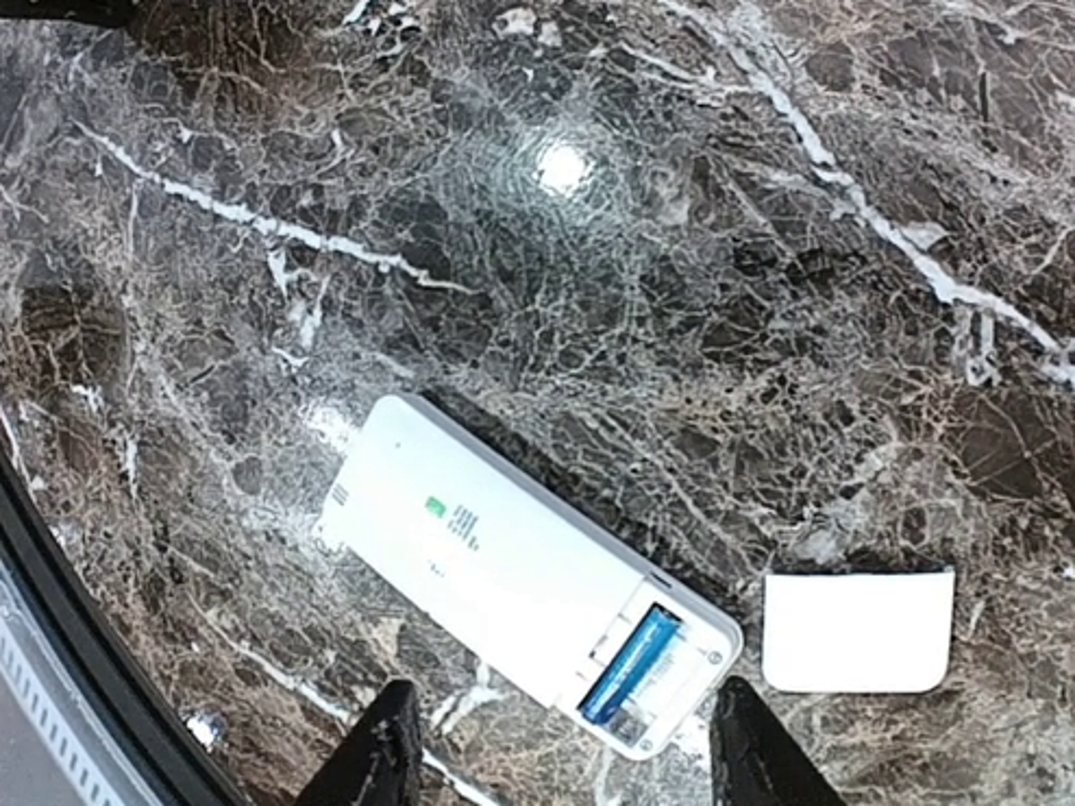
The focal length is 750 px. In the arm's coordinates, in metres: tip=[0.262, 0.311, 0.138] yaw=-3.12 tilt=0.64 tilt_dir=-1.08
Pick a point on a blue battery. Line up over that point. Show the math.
Blue battery: pixel (658, 628)
Spot straight below the gripper: (704, 556)
Gap right in the image ≈ -0.011 m
Gap up in the image ≈ -0.019 m
Image right, in the arm's axes = (cos(yaw), sin(yaw)) = (cos(-3.12), sin(-3.12)) = (-1.000, -0.022)
Image up, in the arm's axes = (-sin(yaw), cos(yaw)) = (0.022, -1.000)
Move = gap right × image right + gap up × image up = -0.011 × (-1.000, -0.022) + (-0.019) × (0.022, -1.000) = (0.011, 0.019) m
Target = tip + move = (0.262, 0.311) + (0.011, 0.019) = (0.273, 0.330) m
Length of the move = √(0.011² + 0.019²) = 0.022 m
Lined up before the move (within 0.02 m)? 0.022 ≥ 0.02, so no
